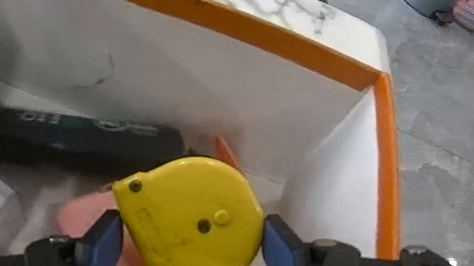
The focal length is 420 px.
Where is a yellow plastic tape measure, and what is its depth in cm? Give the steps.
Location: (192, 215)
Opposite edges: (138, 249), (253, 193)
Span in pixels = √((253 - 138)² + (249 - 193)²) = 128 px
Real span ≈ 4.5 cm
Distance = focal length · real span / span in pixels = 420 · 4.5 / 128 = 14.8 cm
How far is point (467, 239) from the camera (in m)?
0.810
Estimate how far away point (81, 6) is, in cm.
18.6
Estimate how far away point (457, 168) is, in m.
0.927
